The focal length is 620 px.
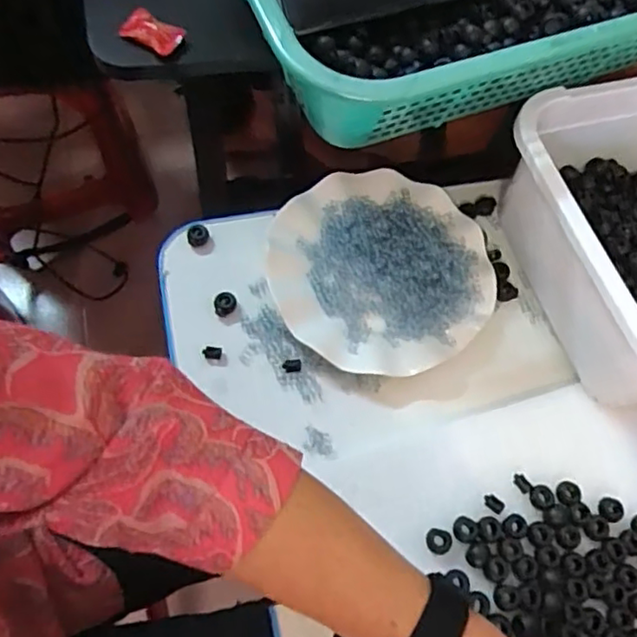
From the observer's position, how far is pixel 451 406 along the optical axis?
0.49 m

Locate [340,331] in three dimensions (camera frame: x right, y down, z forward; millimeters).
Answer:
(17, 10, 489)

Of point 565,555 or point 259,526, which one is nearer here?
point 259,526

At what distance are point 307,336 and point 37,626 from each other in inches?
11.81

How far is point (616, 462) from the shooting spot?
1.538 feet

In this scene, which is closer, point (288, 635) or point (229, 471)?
point (229, 471)

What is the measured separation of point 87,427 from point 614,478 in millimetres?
377

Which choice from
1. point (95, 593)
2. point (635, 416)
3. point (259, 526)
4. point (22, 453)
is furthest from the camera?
point (95, 593)

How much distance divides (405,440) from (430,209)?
202 millimetres

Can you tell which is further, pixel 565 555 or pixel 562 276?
pixel 562 276

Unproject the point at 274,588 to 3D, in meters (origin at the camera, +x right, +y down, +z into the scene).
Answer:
(-0.022, 0.137, 0.323)

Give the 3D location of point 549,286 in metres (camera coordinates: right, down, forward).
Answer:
(0.195, -0.027, 0.511)

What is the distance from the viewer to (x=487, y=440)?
47.2cm

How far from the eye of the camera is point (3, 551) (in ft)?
1.61

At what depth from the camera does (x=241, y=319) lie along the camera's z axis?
0.50 metres

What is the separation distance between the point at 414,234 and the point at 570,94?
16.5cm

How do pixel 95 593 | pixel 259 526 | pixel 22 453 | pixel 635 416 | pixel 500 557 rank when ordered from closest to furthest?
pixel 22 453
pixel 259 526
pixel 500 557
pixel 635 416
pixel 95 593

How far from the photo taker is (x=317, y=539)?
0.32m

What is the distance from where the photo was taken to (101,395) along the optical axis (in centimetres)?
29.8

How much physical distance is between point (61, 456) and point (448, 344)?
298mm

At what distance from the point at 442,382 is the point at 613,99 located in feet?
0.89

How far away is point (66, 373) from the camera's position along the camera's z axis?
11.70 inches

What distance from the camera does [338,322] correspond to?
0.50 meters
